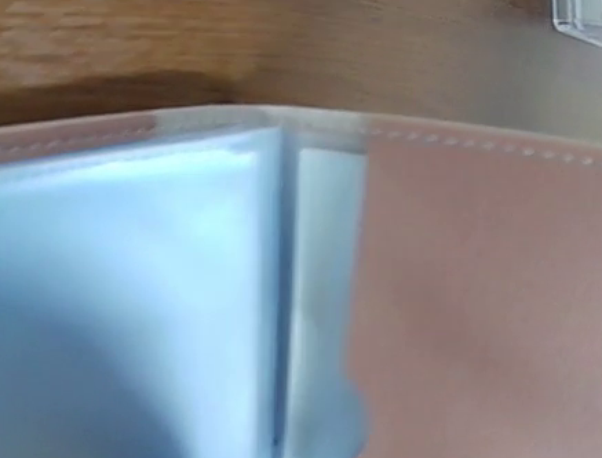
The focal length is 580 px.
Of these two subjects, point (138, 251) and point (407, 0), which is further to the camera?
point (407, 0)

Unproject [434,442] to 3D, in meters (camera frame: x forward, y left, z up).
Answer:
(0.089, -0.023, -0.035)

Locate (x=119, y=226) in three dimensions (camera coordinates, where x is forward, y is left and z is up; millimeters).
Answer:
(83, 27, 0)

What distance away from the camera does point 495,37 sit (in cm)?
17.2

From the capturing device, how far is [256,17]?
0.102 m

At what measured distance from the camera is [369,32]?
0.126m

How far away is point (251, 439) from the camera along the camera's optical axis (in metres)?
0.112

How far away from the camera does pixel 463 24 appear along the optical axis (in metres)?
0.156

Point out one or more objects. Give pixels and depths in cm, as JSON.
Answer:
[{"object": "card holder", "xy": [502, 348], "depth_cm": 7.9}]

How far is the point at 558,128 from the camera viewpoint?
0.748ft

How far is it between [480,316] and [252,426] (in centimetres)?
5.4

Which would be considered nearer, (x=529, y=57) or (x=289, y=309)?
(x=289, y=309)

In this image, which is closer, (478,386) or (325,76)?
(478,386)

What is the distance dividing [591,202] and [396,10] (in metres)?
0.082

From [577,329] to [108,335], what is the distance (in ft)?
0.227

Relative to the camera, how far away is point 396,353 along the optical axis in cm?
9.3

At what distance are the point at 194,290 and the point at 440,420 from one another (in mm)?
46

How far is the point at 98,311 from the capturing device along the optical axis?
8.3 cm
